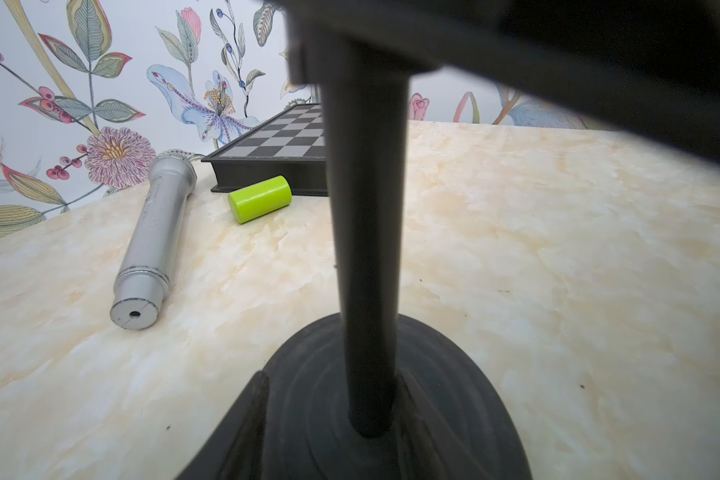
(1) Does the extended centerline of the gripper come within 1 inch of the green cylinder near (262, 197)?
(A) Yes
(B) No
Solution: B
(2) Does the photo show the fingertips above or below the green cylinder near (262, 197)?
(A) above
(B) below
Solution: B
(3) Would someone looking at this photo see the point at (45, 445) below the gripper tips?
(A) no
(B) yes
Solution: B
